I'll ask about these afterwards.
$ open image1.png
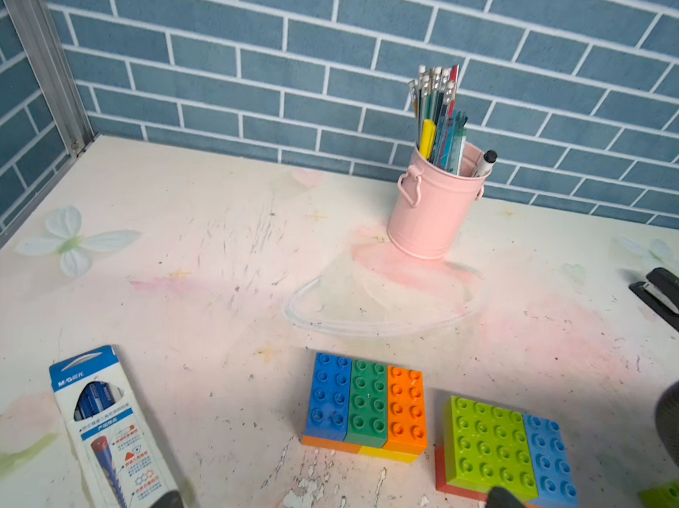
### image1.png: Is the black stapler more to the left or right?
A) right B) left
A

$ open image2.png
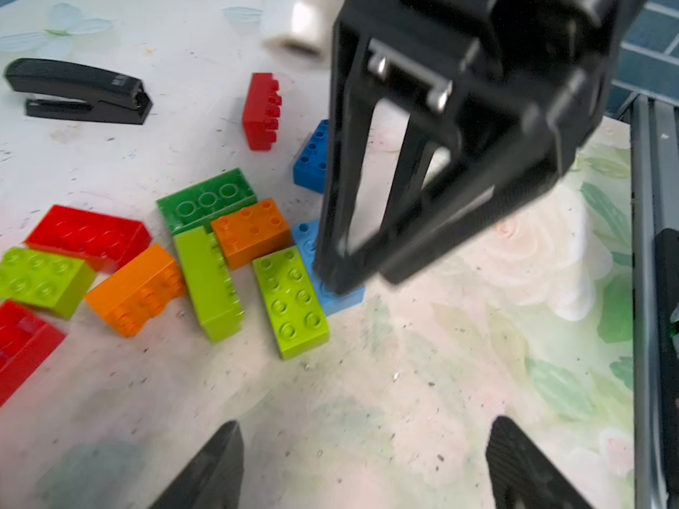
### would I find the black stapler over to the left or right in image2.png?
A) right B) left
B

